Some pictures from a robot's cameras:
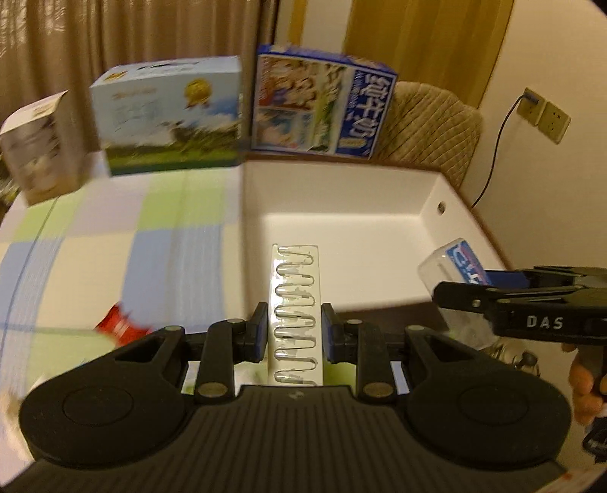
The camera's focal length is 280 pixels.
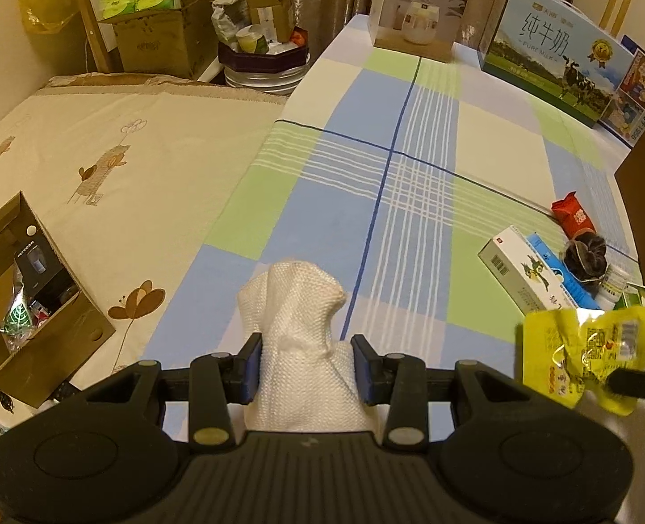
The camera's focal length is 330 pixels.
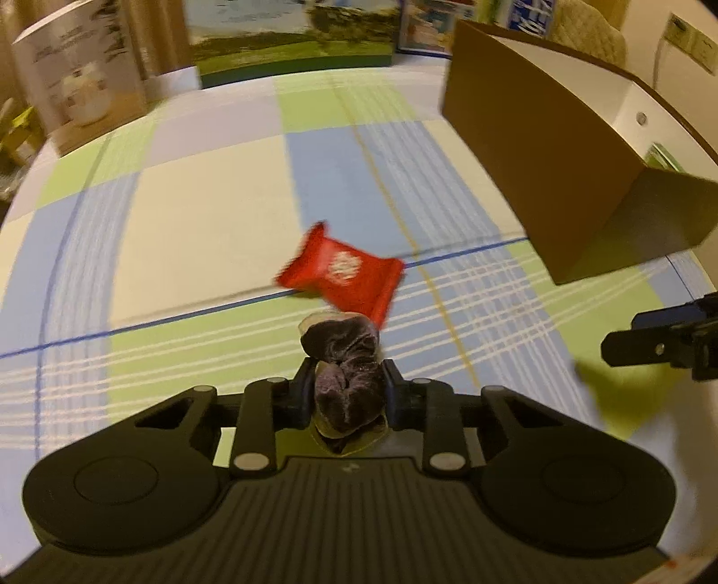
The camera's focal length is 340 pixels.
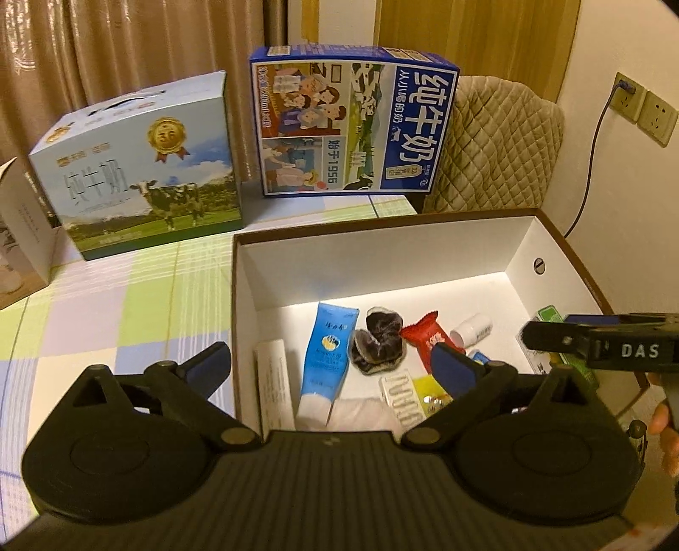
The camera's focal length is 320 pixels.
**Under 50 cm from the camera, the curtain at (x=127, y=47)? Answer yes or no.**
no

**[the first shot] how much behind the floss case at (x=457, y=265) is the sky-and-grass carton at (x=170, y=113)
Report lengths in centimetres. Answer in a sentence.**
The sky-and-grass carton at (x=170, y=113) is farther by 23.9 cm.

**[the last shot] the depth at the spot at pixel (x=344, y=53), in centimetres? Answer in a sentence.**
It's roughly 33.7 cm from the lens.

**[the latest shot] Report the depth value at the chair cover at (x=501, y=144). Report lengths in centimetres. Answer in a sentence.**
That's 53.7 cm.

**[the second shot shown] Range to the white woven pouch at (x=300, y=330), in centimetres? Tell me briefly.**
Somewhere near 13.2 cm.

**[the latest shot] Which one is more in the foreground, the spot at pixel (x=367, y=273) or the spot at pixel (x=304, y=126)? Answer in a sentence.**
The spot at pixel (x=367, y=273) is in front.

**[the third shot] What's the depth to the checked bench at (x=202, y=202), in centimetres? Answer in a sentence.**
The depth is 24.2 cm.

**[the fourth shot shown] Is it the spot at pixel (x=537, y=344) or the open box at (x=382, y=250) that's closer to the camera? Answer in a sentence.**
That's the spot at pixel (x=537, y=344).

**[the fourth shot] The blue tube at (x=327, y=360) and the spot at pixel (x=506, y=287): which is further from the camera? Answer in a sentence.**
My answer is the spot at pixel (x=506, y=287).

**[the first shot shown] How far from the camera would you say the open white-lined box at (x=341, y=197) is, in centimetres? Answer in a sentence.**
I'd say 45.9 cm.

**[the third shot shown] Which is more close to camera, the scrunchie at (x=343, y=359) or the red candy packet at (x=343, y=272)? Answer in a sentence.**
The scrunchie is closest.

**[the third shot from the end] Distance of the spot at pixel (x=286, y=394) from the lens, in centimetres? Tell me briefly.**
Maybe 11.4 cm.

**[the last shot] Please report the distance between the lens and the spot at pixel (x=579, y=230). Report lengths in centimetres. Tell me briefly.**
61.1 cm or so.

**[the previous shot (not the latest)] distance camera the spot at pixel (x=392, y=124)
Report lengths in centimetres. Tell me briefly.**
Maybe 31.4 cm.

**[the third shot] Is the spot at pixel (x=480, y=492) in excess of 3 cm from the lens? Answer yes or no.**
yes

